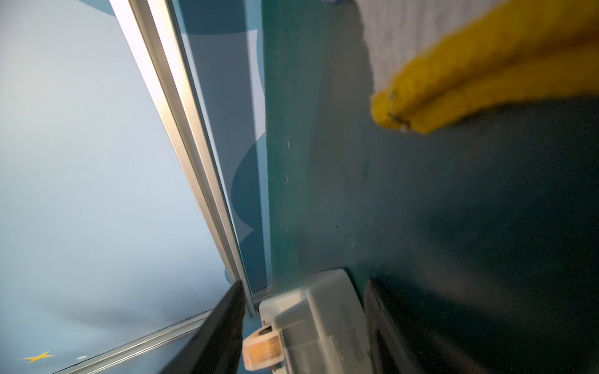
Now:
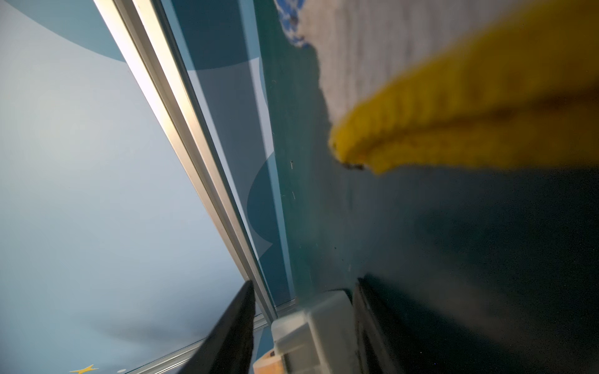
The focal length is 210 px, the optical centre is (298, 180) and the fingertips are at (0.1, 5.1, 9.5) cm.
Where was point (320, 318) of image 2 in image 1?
[319, 295]
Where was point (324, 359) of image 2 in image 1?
[323, 334]
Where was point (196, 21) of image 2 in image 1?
out of view
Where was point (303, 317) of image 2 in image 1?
[300, 295]
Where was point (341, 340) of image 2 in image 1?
[340, 316]
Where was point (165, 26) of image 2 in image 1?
out of view
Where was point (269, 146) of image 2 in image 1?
[260, 127]
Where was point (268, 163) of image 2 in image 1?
[257, 145]
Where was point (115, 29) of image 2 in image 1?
out of view
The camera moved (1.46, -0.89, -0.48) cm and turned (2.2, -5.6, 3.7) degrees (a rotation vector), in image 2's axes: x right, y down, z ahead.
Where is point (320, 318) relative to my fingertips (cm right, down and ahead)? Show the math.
Match in image 1: (319, 295)
Lens distortion: small
Corrected for the turn = (319, 295) rotated by (-2.2, 5.6, -3.7) degrees = (349, 305)
Parallax in x = 349 - 320 = 29 px
Pixels from centre = 349 - 298 = 51 px
Depth = (focal length * move right - pixels from centre * move ahead) / parallax = (210 * 1.46 - 51 * (-0.48)) / 29 = (306.6 - (-24.48)) / 29 = 331.08 / 29 = 11.4 cm
Right of the camera: about 1.2 cm
Down from the camera: about 7.0 cm
Offset = (right, down, depth) - fingertips = (1.2, 7.0, 11.4) - (0.1, 5.1, 9.5) = (1.1, 1.9, 1.9) cm
Between the fingers? no
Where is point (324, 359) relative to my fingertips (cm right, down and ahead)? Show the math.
Match in image 1: (323, 334)
Lens distortion: small
Corrected for the turn = (323, 334) rotated by (-2.2, 5.6, -3.7) degrees = (356, 347)
Parallax in x = 356 - 324 = 32 px
Pixels from centre = 356 - 298 = 58 px
Depth = (focal length * move right - pixels from centre * move ahead) / parallax = (210 * 1.46 - 58 * (-0.48)) / 32 = (306.6 - (-27.84)) / 32 = 334.44 / 32 = 10.5 cm
Right of the camera: about 1.3 cm
Down from the camera: about 8.4 cm
Offset = (right, down, depth) - fingertips = (1.3, 8.4, 10.5) - (0.1, 5.1, 9.5) = (1.2, 3.3, 1.0) cm
Between the fingers? no
